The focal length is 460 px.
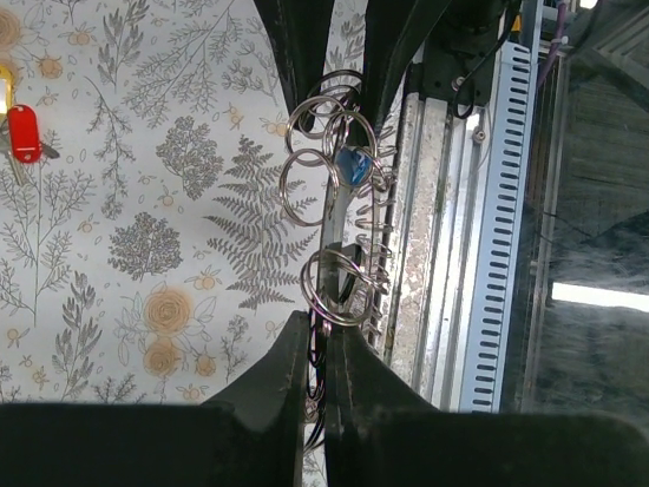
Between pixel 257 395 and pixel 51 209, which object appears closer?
pixel 257 395

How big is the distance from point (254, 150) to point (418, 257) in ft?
0.597

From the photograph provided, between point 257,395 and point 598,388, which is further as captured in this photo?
point 598,388

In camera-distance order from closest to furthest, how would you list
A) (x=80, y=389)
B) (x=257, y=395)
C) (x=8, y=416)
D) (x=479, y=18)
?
1. (x=8, y=416)
2. (x=257, y=395)
3. (x=80, y=389)
4. (x=479, y=18)

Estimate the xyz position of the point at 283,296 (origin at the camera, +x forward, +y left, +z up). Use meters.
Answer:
(0.413, 0.037, -0.048)

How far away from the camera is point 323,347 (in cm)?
12.6

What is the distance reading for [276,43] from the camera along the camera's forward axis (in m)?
0.146

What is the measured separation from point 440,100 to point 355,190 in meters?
0.350

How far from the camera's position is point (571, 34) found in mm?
479

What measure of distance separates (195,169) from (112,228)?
8.8 cm

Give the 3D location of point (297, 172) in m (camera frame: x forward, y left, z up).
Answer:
(0.427, 0.024, 0.065)

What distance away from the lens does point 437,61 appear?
44.6 cm

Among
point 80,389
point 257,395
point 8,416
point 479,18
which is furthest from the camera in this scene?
point 479,18

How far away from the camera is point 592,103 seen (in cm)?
47.4

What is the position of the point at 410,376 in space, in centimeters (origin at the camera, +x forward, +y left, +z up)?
(42.0, -7.9, -12.4)

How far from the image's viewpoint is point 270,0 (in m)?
0.135

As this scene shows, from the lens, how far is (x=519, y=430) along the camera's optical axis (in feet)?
0.104

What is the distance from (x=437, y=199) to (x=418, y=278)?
0.078 meters

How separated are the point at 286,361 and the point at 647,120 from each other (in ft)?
1.772

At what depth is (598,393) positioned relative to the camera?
44.0 cm

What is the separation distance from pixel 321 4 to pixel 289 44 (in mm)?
24

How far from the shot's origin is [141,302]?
0.397 m

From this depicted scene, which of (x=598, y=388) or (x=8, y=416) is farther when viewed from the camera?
(x=598, y=388)
